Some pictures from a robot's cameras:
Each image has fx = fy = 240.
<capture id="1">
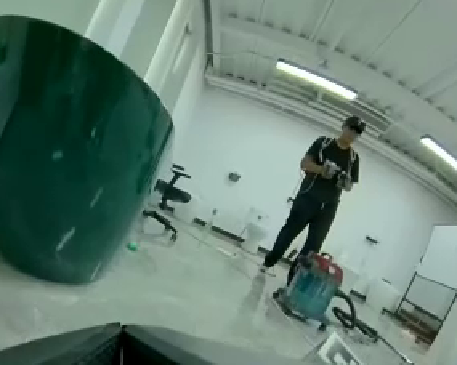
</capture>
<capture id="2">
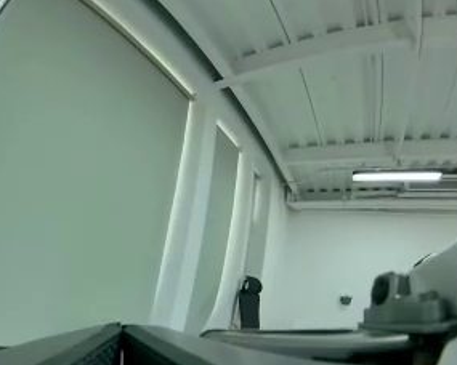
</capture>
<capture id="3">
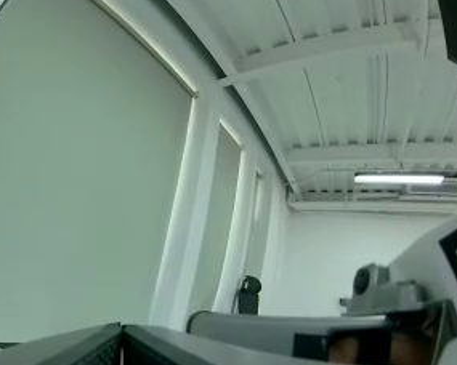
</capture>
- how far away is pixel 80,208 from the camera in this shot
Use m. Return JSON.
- {"answer_m": 1.1}
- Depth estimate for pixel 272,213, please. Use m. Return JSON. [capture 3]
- {"answer_m": 3.8}
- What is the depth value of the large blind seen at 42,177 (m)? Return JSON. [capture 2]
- {"answer_m": 0.9}
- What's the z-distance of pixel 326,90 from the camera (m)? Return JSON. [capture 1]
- {"answer_m": 4.3}
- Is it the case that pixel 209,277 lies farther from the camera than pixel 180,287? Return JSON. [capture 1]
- {"answer": true}
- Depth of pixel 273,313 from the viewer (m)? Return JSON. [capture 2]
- {"answer_m": 4.1}
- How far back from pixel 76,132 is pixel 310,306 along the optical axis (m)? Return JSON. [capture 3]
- {"answer_m": 3.1}
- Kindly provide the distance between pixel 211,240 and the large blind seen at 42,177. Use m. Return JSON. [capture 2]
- {"answer_m": 1.7}
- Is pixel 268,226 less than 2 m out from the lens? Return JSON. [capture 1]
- {"answer": false}
